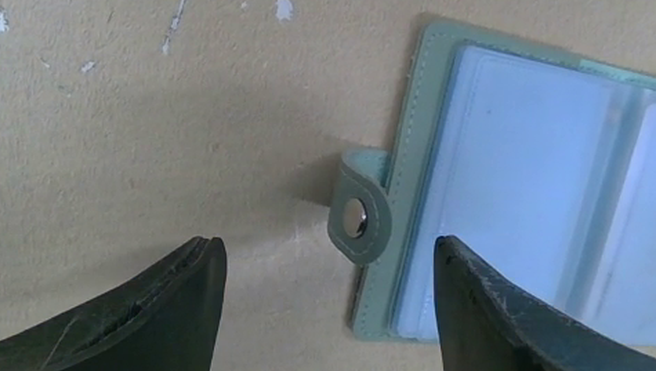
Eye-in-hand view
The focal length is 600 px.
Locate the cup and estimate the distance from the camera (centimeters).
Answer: No cup in this image.
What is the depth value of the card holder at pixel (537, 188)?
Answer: 19.2 centimeters.
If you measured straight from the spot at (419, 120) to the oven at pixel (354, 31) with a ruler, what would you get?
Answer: Not found.
